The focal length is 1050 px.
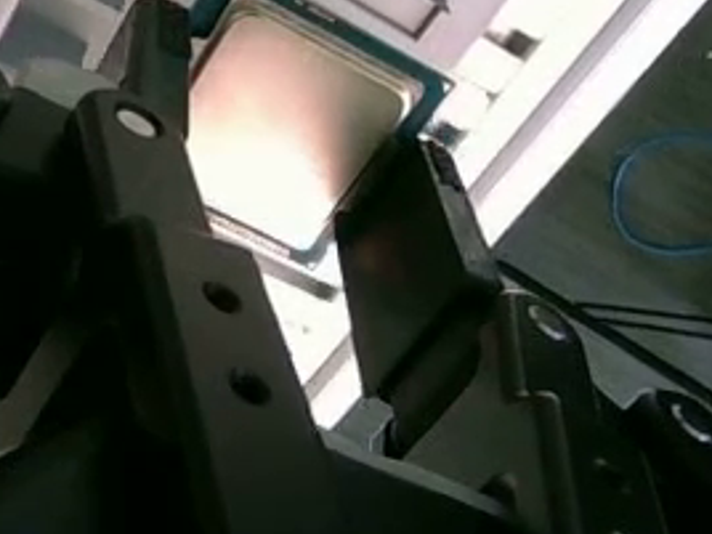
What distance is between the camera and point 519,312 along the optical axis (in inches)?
4.87

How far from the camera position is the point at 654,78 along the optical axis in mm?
1342

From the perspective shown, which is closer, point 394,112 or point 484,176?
point 394,112

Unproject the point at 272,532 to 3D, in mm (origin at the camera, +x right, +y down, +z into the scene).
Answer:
(-6, 17, 70)

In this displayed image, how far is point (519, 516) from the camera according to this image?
9.6 centimetres

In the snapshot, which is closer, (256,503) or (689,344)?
(256,503)

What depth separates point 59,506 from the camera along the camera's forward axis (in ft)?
0.232

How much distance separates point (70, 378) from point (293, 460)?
0.027 m

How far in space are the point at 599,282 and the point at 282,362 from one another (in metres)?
1.484

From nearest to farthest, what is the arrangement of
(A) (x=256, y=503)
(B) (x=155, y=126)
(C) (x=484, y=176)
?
1. (A) (x=256, y=503)
2. (B) (x=155, y=126)
3. (C) (x=484, y=176)

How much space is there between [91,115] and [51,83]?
0.014 meters

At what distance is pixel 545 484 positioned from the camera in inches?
3.74

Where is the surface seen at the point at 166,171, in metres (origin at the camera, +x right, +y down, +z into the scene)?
(-0.019, -0.010, 0.105)

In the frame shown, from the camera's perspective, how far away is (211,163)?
0.150 m

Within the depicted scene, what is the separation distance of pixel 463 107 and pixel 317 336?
112 mm

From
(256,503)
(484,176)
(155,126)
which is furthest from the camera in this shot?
(484,176)

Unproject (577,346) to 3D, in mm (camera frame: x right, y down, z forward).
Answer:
(24, 9, 124)

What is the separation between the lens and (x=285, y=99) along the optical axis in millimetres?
147

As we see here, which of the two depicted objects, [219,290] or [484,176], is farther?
[484,176]

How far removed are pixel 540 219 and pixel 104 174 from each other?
4.545ft

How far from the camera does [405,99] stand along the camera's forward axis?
149mm

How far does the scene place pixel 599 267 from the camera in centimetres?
151.2
